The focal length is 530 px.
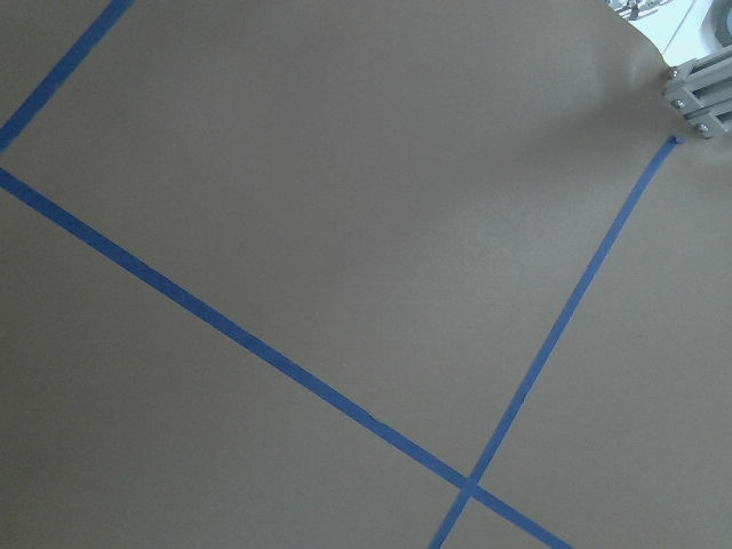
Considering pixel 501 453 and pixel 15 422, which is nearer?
pixel 15 422

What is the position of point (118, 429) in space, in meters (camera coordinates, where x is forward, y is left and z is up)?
(0.342, 0.159, -0.098)

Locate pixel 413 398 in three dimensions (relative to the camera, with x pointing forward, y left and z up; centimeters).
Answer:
(39.9, -3.5, -9.1)

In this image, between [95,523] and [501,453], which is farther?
[501,453]

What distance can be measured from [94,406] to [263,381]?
10.7 cm

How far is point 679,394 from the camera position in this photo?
18.52 inches

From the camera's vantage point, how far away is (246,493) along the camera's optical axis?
1.192 feet

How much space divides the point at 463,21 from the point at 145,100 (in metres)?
0.247

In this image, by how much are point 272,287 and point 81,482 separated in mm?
171

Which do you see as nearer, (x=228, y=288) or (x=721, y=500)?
(x=228, y=288)

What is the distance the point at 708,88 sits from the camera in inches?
17.19

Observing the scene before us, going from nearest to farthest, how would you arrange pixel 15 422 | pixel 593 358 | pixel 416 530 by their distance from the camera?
pixel 15 422 → pixel 416 530 → pixel 593 358

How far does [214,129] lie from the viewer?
362mm

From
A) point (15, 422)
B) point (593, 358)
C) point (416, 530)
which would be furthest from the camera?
point (593, 358)

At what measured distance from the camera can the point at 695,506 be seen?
47.3 centimetres

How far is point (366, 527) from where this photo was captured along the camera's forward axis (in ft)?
1.269

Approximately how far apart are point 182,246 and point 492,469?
28.6cm

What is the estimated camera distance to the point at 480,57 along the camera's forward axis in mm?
421

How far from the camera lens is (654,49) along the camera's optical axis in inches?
18.32

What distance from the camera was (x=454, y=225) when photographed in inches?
16.22

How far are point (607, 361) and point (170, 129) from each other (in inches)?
15.22

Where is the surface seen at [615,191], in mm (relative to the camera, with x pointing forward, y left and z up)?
(455, -213, 74)

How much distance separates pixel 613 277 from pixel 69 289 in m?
0.415
